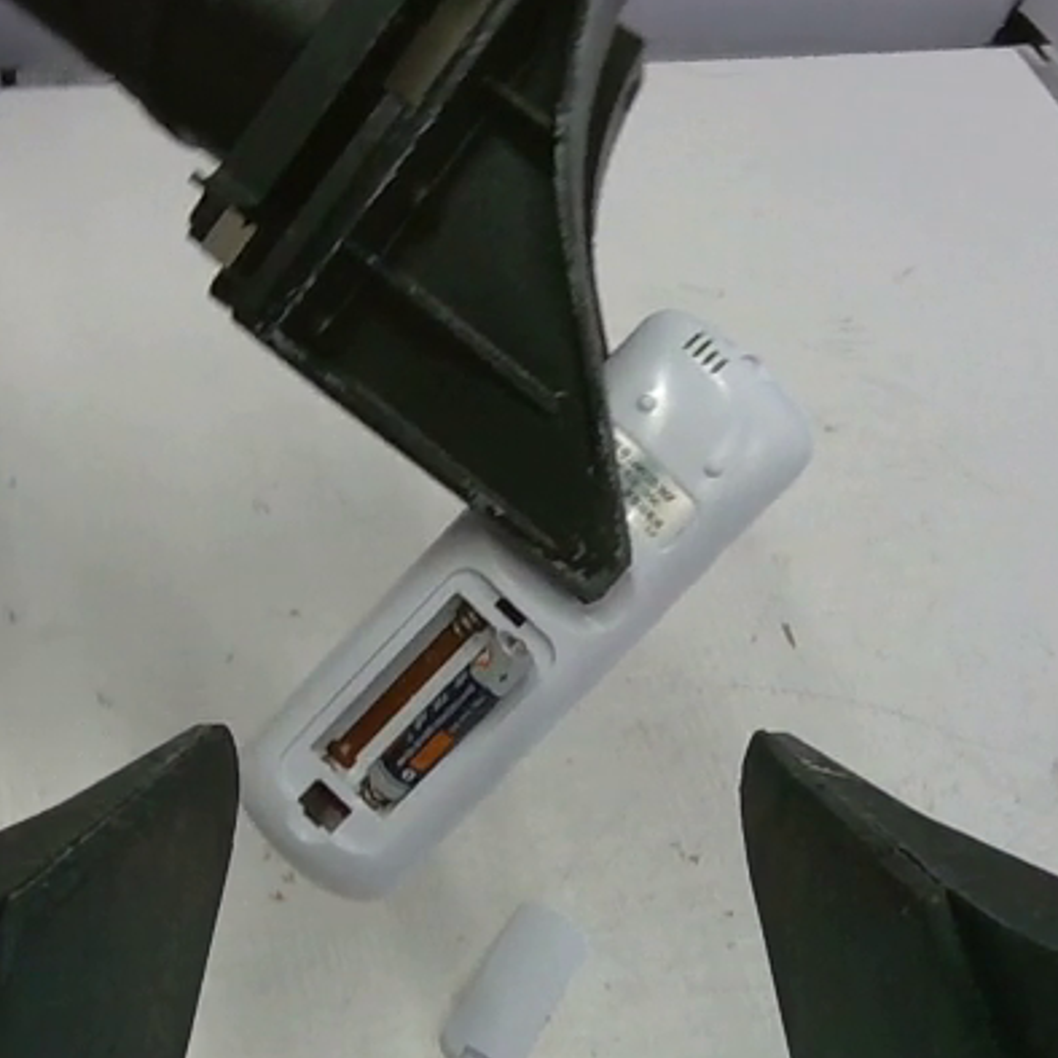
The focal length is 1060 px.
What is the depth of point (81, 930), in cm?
9.5
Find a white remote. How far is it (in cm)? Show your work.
Location: (699, 441)
Edge pixels: (279, 852), (757, 361)
Size in pixels = √((757 - 279)² + (852 - 361)²) = 685 px
Real size ≈ 14.0 cm
Depth = focal length · real size / size in pixels = 1060 · 14.0 / 685 = 21.7 cm
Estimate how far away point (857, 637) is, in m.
0.46
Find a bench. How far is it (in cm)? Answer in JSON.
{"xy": [1051, 522], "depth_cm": 51.3}
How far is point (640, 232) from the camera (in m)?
0.57
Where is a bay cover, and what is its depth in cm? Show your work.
Location: (514, 992)
Edge pixels: (473, 970), (548, 1017)
Size in pixels = √((548 - 473)² + (1017 - 970)²) = 89 px
Real size ≈ 3.0 cm
Depth = focal length · real size / size in pixels = 1060 · 3.0 / 89 = 35.7 cm
